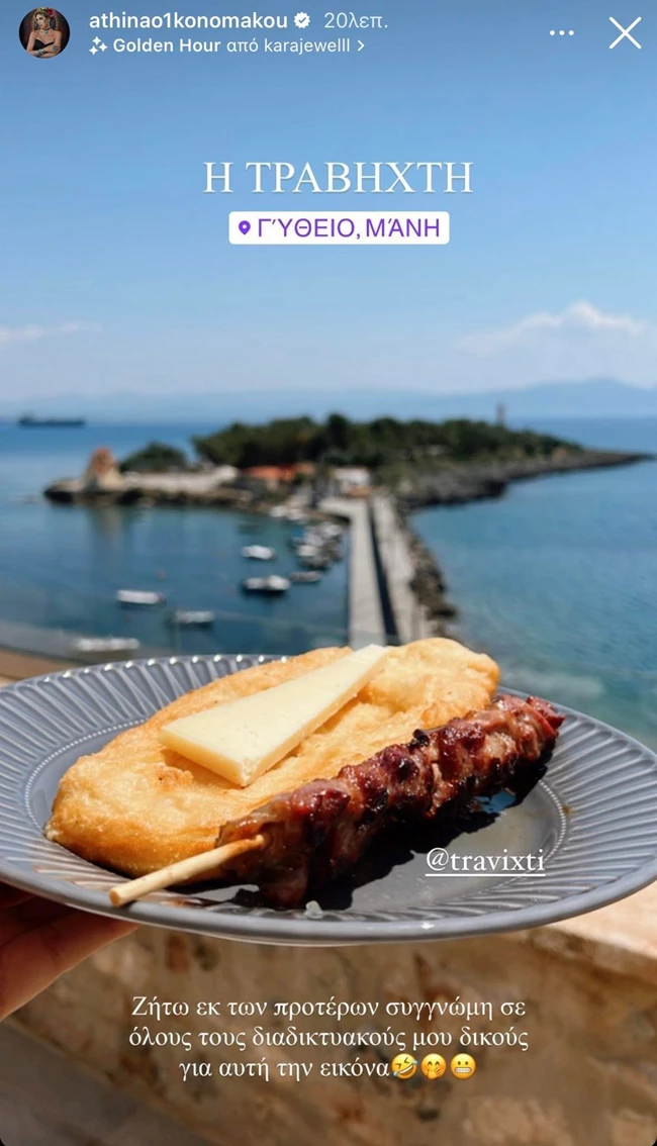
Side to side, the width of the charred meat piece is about 2.6 centimeters.
